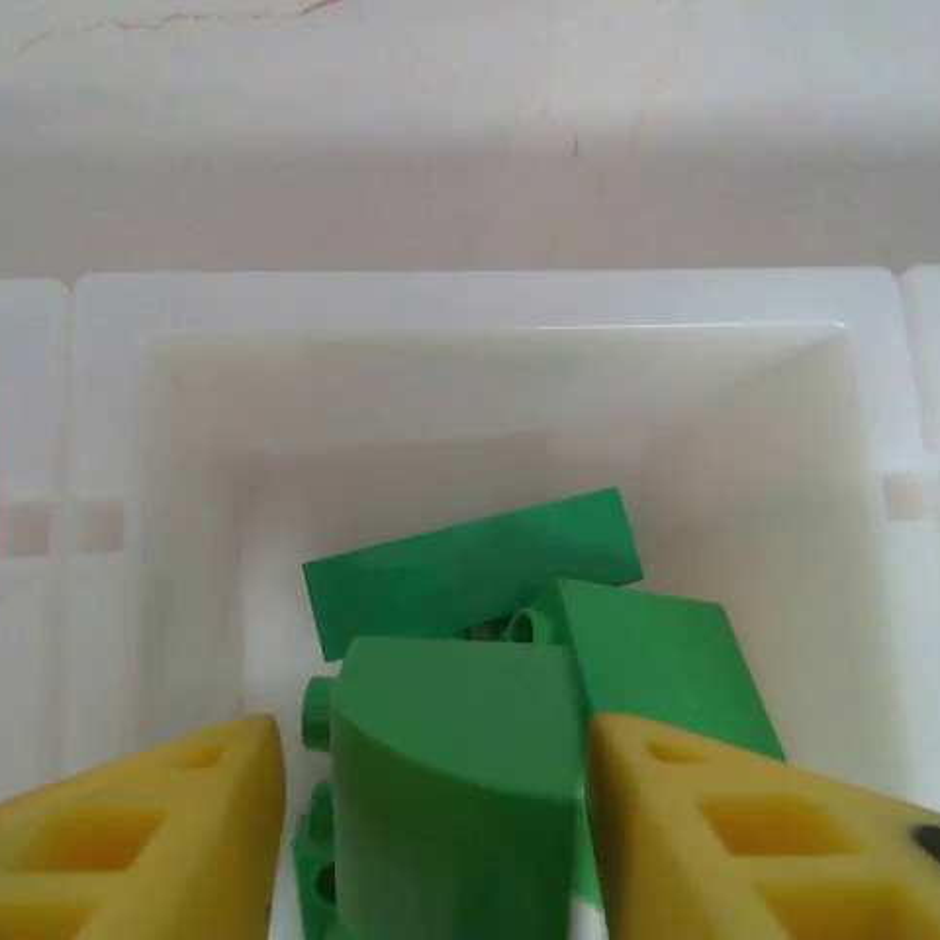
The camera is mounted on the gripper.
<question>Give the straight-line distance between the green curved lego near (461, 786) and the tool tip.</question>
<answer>1.0 centimeters from the fingertips.</answer>
